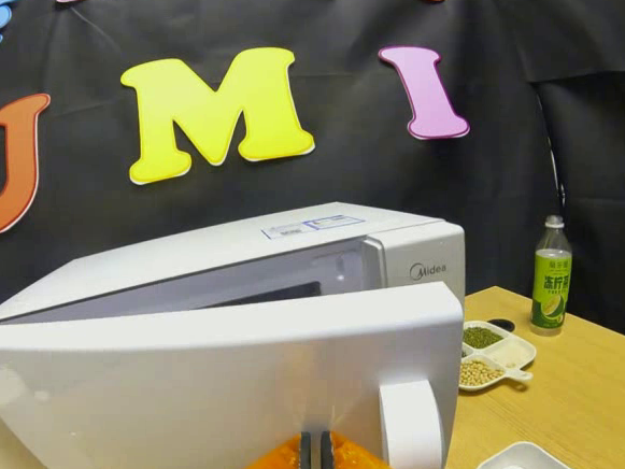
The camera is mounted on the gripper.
depth of the half-open microwave door near [209, 394]: 11.8 cm
point-to-point distance the spot at pixel [112, 415]–the half-open microwave door near [209, 394]: 6.0 cm
lens-to-spot at pixel [576, 266] distance: 73.5 cm
